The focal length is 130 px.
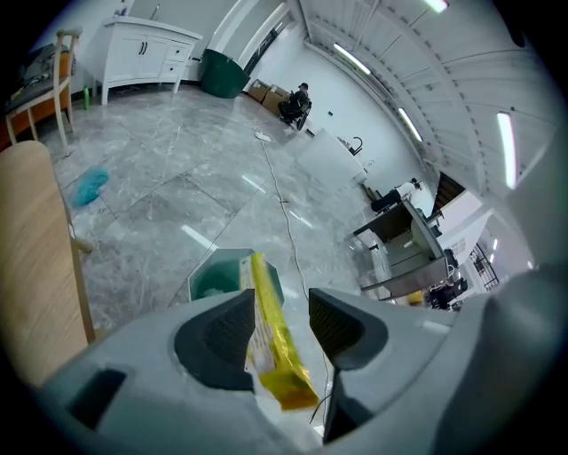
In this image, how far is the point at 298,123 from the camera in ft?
9.603

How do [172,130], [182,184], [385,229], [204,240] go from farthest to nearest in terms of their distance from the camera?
[385,229]
[172,130]
[182,184]
[204,240]

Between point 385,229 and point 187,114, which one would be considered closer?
point 187,114

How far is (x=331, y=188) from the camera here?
1.865 metres

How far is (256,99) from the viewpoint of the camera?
2.864 m

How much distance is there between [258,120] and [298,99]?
1.557m

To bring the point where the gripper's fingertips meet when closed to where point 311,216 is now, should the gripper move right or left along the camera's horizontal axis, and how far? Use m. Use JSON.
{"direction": "right", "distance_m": 0.250}

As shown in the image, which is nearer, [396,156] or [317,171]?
[317,171]

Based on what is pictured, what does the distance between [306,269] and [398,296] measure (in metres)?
1.119

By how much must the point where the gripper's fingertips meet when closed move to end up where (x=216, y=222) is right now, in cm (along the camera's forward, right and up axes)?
(51.7, -34.3, 5.1)

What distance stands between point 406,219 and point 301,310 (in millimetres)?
1525

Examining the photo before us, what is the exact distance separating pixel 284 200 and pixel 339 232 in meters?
0.723

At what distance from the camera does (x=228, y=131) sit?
116.4 centimetres

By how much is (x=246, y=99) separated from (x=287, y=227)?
334.5cm

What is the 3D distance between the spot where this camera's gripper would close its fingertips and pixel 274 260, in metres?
0.629

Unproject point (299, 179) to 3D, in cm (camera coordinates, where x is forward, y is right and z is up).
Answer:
(146.2, 18.2, 47.5)

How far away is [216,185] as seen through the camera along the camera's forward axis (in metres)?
0.747

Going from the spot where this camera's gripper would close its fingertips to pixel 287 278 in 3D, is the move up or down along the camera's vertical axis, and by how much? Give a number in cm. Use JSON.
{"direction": "down", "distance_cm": 25.7}

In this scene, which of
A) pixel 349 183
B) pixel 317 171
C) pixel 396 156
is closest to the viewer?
pixel 317 171

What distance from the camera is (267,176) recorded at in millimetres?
1112

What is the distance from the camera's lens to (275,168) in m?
1.277

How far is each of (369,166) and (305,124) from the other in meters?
2.871

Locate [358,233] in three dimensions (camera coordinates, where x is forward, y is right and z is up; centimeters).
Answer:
(158.5, 97.1, -14.3)

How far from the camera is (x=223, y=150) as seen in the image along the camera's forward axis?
0.951m

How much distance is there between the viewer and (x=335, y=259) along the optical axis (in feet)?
3.466

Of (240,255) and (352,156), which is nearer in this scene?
(240,255)

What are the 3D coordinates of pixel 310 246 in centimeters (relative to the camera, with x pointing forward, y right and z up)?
(96.0, 19.6, -17.9)
